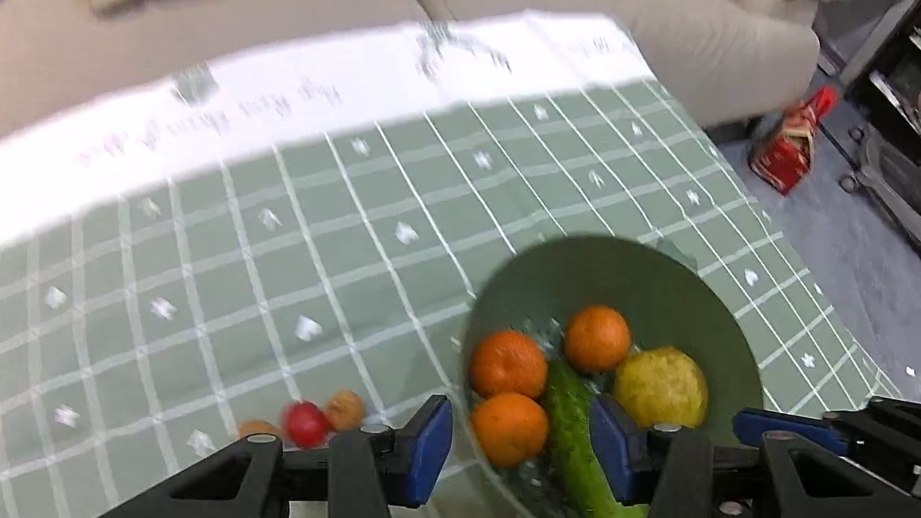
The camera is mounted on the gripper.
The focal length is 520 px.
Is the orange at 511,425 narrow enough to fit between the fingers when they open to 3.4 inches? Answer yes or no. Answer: Yes
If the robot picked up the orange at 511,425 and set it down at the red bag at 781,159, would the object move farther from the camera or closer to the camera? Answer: farther
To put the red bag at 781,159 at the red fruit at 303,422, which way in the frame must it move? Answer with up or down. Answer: down
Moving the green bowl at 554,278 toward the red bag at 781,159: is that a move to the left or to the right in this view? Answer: right
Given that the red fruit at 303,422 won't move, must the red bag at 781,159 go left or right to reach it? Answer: left
